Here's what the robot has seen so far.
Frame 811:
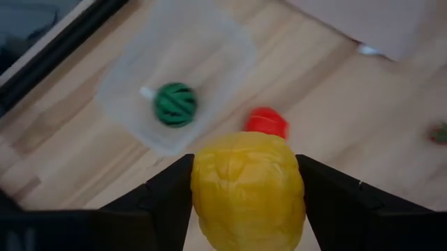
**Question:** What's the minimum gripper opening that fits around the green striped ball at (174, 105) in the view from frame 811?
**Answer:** Approximately 52 millimetres.

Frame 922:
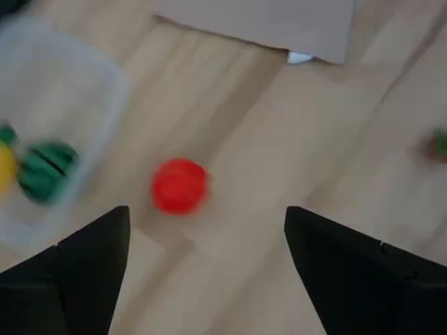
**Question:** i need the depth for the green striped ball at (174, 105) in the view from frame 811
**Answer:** Approximately 287 millimetres.

